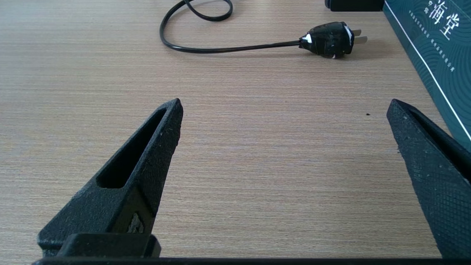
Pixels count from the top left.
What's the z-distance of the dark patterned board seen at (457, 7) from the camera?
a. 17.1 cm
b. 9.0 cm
a
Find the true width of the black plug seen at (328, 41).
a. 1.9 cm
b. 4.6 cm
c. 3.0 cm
c
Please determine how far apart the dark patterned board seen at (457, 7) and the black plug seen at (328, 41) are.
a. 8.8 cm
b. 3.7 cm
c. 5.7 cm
a
